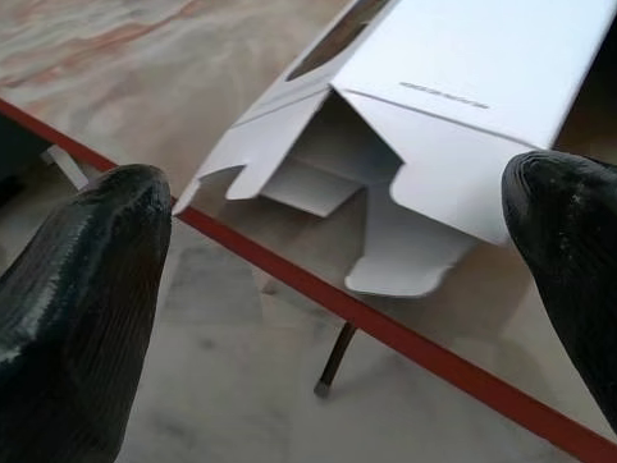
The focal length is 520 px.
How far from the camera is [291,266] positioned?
15.3cm

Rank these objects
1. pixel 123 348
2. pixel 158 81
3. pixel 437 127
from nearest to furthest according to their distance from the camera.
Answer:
pixel 123 348
pixel 437 127
pixel 158 81

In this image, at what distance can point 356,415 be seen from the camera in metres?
0.86

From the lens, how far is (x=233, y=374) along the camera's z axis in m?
0.96

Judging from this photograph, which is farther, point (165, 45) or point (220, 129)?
point (165, 45)

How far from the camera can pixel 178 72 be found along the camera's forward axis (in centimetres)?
25.0

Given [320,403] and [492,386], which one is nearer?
[492,386]

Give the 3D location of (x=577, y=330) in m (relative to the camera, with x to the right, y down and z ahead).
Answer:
(0.040, 0.015, 0.079)

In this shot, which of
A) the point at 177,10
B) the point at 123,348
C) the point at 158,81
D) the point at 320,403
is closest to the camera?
the point at 123,348

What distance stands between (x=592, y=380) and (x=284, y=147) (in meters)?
0.08

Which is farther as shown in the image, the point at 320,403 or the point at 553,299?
the point at 320,403

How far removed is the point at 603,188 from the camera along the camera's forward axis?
0.07m

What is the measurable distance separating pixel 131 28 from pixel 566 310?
11.80 inches

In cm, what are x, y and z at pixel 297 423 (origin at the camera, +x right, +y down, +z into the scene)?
(-2.0, 32.0, 87.1)

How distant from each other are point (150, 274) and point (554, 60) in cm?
10.5

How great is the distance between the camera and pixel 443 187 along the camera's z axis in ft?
0.36

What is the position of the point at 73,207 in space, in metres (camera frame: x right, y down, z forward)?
(-0.033, -0.003, 0.071)

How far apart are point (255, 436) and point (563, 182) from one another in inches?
34.52

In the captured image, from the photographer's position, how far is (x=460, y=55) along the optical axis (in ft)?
0.43

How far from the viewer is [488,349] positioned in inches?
4.69

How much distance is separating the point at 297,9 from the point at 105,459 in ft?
0.79

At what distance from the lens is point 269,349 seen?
0.98 m

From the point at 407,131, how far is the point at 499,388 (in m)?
0.06
